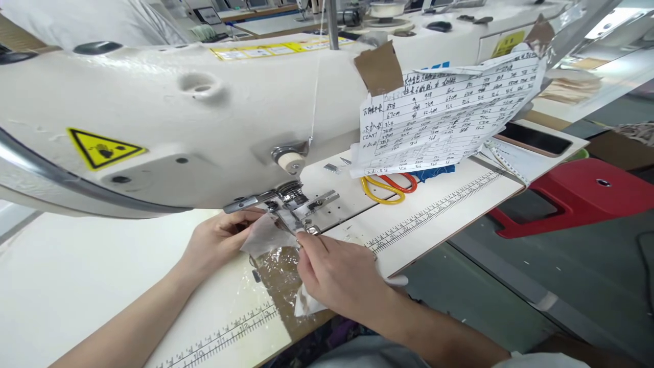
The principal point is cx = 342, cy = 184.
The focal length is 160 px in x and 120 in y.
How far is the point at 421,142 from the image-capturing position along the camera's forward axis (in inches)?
7.07

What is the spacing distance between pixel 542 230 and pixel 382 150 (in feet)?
4.334

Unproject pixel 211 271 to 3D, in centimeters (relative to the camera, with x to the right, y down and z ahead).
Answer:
(-16.0, 14.2, 19.7)

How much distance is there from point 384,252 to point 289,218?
0.159m

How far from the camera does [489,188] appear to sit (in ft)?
0.927

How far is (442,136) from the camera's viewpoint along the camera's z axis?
18.5 centimetres

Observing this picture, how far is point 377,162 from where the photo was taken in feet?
0.602

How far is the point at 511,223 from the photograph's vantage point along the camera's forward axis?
859 millimetres

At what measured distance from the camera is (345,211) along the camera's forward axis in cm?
27.1

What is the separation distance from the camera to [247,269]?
8.92 inches

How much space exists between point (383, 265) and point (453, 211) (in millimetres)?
159

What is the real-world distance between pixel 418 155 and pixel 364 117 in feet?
0.412

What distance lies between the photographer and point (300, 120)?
9.2 cm

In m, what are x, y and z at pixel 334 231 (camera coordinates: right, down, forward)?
(-0.012, 0.100, 0.252)

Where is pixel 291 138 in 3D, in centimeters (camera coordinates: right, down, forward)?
(-3.1, -3.7, 9.8)

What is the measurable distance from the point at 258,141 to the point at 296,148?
22mm

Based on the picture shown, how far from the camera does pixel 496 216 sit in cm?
88.4
